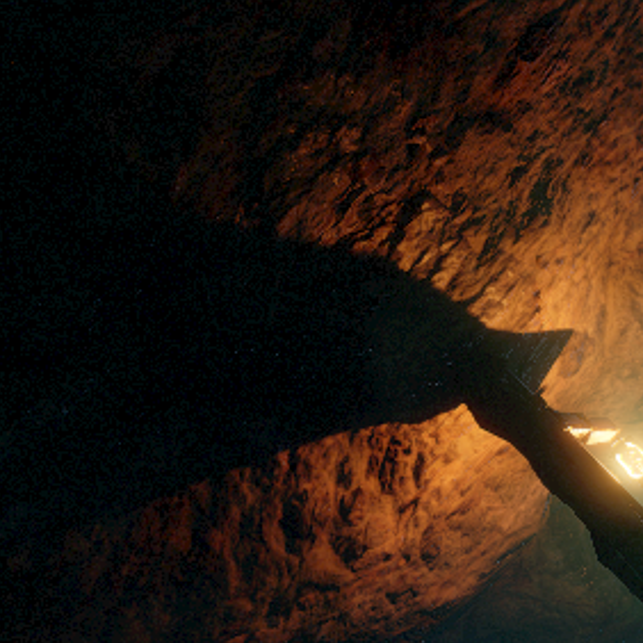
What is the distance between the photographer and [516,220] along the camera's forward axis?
4.80 m

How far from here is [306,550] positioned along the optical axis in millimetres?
5709

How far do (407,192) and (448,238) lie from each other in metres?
0.55

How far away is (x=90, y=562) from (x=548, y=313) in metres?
4.07

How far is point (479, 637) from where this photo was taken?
10085 mm

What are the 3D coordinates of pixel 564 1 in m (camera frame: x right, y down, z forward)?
(1.25, -1.62, 3.92)

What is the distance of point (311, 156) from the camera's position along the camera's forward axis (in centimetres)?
345

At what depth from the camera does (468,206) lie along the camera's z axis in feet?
14.7

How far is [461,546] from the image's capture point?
773cm

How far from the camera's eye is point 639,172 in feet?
20.1

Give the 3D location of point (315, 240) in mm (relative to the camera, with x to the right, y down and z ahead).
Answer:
(-23, -413, 3959)

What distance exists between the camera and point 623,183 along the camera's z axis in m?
6.06

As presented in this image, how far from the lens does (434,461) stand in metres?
6.56

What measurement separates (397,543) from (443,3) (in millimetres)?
4845

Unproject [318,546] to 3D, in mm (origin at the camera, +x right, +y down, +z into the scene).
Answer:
(-19, 1853, 5810)
